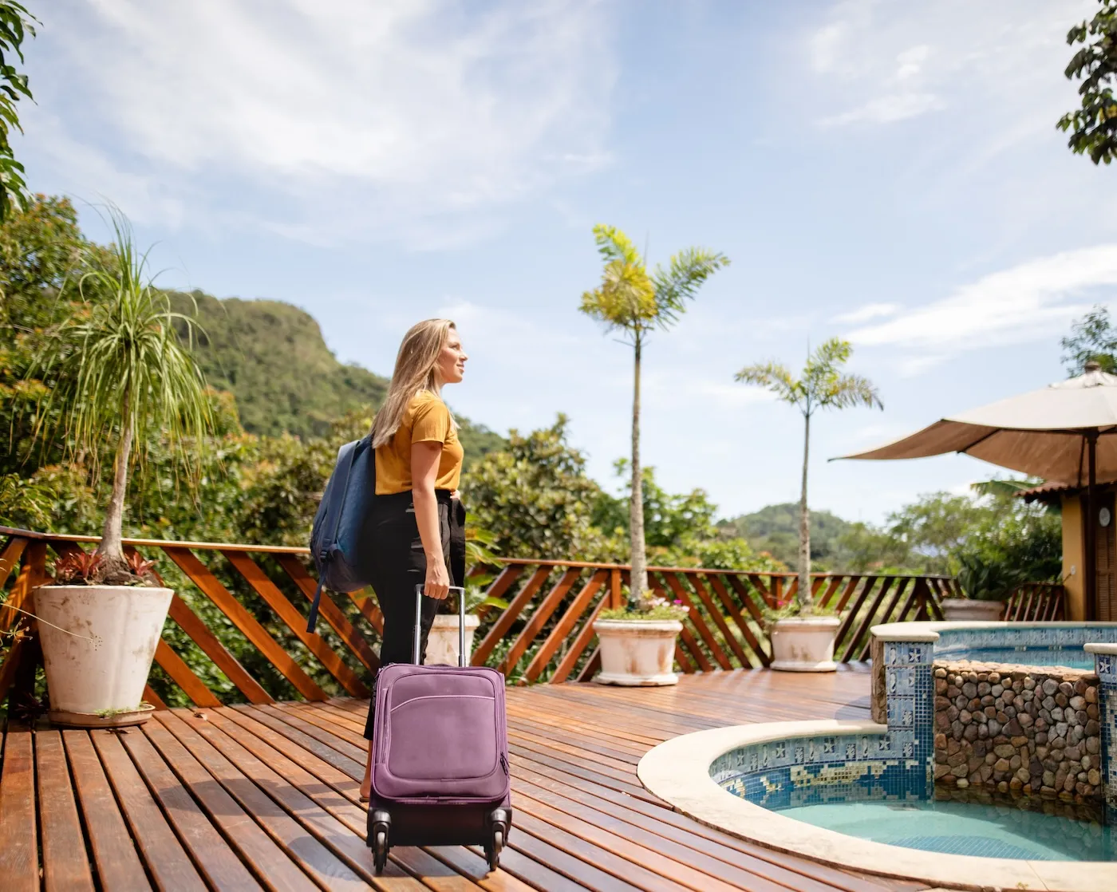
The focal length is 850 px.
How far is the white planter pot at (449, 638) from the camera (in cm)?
484.8
